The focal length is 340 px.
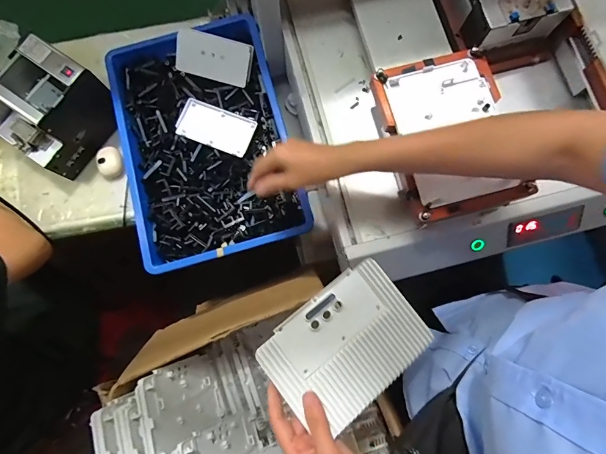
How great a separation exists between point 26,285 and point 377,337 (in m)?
0.746

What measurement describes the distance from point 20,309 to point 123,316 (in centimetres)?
34.3

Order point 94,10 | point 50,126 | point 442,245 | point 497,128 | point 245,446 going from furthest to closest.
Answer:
point 94,10, point 245,446, point 50,126, point 442,245, point 497,128

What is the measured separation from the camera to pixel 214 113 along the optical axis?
636mm

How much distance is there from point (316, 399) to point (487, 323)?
24.0 centimetres

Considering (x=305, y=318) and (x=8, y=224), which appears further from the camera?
(x=8, y=224)

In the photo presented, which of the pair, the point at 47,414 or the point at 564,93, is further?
the point at 47,414

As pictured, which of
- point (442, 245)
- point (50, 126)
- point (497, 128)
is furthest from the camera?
point (50, 126)

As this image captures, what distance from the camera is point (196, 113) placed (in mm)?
634

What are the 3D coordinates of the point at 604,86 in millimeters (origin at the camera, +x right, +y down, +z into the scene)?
(411, -191, 465)

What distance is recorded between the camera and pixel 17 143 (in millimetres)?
592

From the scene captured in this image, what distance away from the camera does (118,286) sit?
1015 mm

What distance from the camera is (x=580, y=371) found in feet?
0.672

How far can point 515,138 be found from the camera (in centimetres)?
33.5

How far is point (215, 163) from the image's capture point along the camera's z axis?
2.097 ft

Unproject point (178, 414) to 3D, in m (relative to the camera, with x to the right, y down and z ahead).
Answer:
(-0.207, 0.312, 0.568)

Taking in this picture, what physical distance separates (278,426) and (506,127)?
1.286ft

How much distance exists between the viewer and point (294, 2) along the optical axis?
1.911ft

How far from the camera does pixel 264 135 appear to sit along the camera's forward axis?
24.97 inches

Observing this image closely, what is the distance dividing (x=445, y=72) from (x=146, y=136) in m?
0.509

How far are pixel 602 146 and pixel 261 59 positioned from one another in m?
0.520

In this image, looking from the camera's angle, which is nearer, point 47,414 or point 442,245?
point 442,245

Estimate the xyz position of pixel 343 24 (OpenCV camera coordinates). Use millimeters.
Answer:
(66, -329, 553)
